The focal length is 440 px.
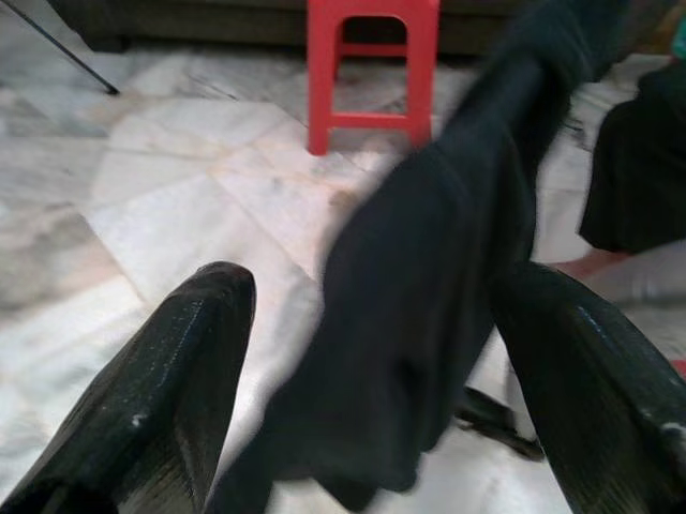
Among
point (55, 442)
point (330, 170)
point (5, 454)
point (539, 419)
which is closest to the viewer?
point (55, 442)

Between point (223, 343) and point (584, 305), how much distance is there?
6.1 centimetres

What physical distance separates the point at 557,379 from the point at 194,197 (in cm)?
115.3

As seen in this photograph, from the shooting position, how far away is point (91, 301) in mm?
978

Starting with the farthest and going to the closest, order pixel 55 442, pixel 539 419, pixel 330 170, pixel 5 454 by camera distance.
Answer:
pixel 330 170, pixel 5 454, pixel 539 419, pixel 55 442

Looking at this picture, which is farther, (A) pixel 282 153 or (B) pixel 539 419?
(A) pixel 282 153

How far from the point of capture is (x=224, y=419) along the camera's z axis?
7.7cm

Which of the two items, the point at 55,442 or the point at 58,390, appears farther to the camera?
the point at 58,390

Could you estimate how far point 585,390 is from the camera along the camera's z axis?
2.60 inches

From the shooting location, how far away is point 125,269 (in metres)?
1.02

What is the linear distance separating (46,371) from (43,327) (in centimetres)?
10.6

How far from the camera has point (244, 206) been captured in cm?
110.7

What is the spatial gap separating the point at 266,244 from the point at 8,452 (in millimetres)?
647

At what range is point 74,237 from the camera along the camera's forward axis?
3.522 ft

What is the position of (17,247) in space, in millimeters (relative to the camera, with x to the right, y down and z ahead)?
(-818, -13, 1063)

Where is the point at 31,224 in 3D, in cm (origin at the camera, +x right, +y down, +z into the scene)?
(-81.1, -7.4, 109.9)

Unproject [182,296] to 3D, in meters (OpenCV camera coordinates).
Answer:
(-0.030, 0.008, 0.077)

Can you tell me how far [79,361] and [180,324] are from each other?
1026 millimetres

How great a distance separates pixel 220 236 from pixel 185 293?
1024mm

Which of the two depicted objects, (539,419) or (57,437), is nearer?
(57,437)

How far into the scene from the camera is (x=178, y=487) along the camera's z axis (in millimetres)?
62

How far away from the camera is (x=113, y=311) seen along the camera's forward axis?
0.96m

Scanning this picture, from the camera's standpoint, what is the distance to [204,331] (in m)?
0.07
